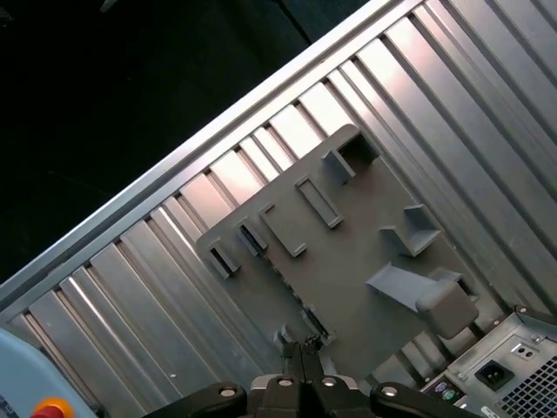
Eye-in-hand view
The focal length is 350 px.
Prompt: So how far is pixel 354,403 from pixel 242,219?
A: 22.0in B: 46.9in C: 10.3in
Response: C

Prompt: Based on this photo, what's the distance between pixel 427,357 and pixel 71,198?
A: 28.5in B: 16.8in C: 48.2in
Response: C

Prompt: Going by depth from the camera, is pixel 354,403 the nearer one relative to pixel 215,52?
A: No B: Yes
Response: B

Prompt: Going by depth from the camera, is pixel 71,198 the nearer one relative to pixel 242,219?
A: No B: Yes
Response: A

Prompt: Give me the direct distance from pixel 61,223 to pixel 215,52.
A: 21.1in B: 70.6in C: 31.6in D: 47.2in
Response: C

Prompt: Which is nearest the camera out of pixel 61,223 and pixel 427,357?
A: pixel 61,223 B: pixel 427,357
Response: B

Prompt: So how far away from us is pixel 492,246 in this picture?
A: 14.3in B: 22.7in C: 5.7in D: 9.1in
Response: A

